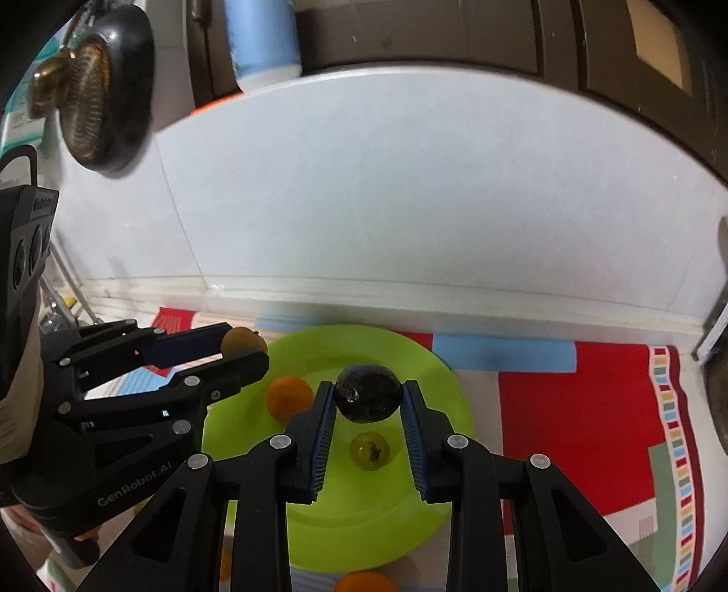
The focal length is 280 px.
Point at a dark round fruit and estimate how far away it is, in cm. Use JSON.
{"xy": [367, 400], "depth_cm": 11.0}
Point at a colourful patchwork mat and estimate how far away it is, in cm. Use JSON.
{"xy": [569, 410], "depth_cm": 19.8}
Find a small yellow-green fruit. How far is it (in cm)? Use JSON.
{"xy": [370, 450], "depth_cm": 17.4}
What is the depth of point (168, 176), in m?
0.213
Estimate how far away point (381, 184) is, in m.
0.199
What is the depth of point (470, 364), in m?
0.248
